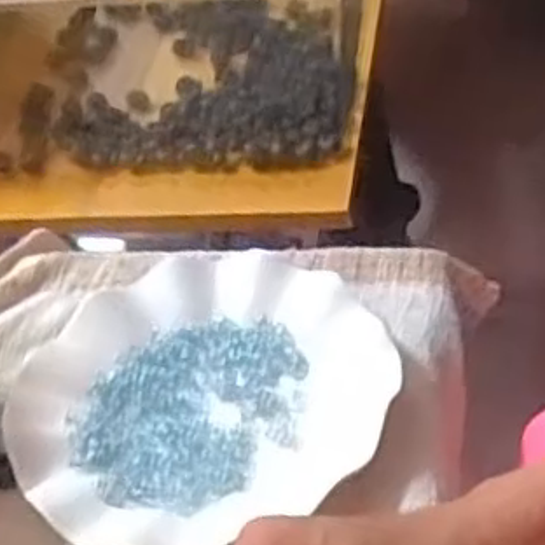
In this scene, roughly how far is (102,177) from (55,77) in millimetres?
141

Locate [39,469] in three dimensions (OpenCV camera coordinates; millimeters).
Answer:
(-107, 90, 501)

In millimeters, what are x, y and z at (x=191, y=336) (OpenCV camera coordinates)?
(-43, 34, 565)

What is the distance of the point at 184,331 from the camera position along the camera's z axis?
568mm

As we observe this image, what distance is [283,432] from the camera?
1.692 ft

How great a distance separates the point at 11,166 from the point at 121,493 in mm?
316

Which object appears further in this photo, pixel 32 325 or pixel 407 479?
pixel 32 325

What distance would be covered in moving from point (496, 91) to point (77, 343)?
1119 millimetres

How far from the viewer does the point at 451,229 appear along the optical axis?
1513mm

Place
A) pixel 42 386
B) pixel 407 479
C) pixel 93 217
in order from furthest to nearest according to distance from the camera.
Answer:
1. pixel 93 217
2. pixel 42 386
3. pixel 407 479

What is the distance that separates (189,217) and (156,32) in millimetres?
220

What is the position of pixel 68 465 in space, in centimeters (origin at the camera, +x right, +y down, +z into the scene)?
(-9.5, 9.0, 50.5)

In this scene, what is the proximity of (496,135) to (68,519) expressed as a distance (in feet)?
3.816

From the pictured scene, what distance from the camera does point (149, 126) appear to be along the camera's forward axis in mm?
729

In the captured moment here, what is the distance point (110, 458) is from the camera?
0.511 metres

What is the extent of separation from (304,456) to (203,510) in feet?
0.174

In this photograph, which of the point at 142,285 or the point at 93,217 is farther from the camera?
the point at 93,217

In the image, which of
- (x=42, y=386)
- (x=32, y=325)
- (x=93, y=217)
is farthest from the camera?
(x=93, y=217)

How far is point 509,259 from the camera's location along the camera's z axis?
1.510 metres

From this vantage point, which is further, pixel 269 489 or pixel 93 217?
pixel 93 217

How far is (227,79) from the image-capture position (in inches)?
29.84

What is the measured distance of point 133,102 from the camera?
0.766 meters

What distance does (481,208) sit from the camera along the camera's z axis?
151.8cm
